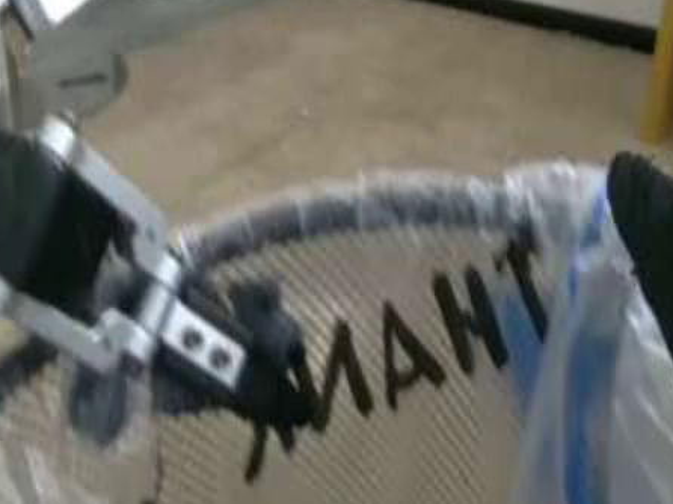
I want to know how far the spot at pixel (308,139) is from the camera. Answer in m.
approximately 1.383 m

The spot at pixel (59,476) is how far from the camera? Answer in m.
approximately 0.215 m

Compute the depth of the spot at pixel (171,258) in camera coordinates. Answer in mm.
approximately 218 mm

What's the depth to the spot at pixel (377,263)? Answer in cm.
approximately 24.9 cm

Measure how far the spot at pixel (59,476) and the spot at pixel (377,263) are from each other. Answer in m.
approximately 0.113 m

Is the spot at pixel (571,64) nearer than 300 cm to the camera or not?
yes

